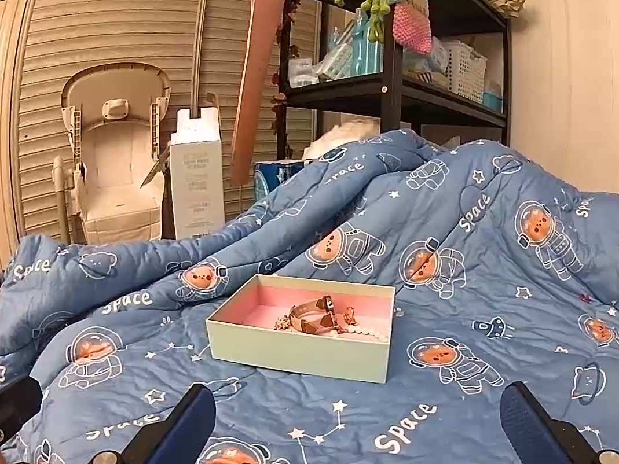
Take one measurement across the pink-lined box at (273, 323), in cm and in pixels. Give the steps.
Actual size: about 22.3 cm
Edges: (209, 317), (390, 335)
Apparent size = sqrt((390 - 209)^2 + (335 - 317)^2) = 182 px
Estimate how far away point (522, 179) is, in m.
0.517
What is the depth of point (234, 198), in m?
1.587
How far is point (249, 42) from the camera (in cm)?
75.4
